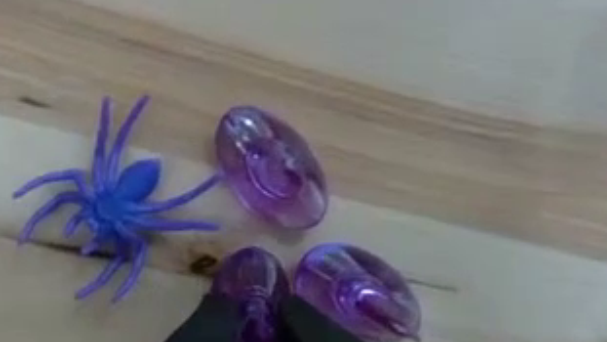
The distance between the camera and the spot at pixel (434,42) comes out to 11.3 centimetres.
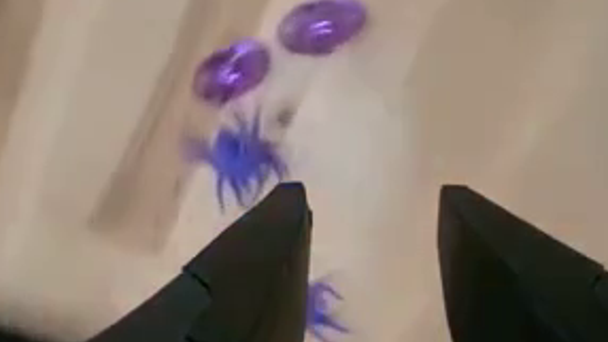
The distance between the camera and the spot at pixel (124,245) comes out to 22.5 centimetres.
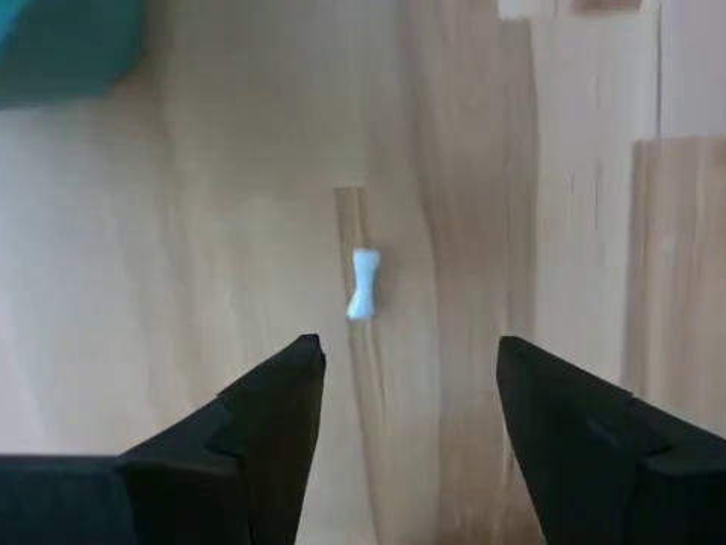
The distance between the camera and the spot at pixel (71,409) comes out to 18.6 centimetres.
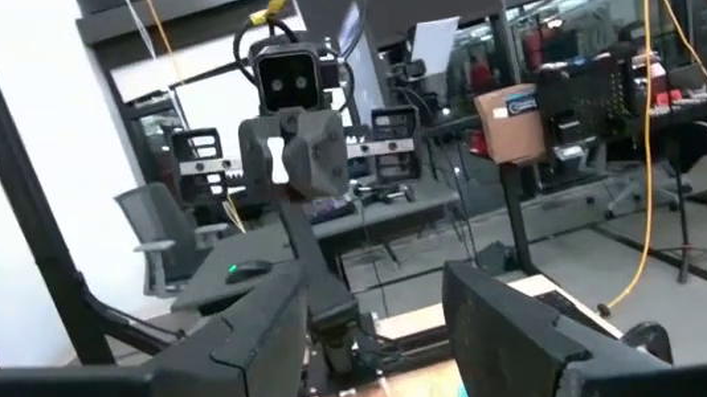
The distance between the camera and the spot at pixel (632,43) comes out to 209.8 centimetres.
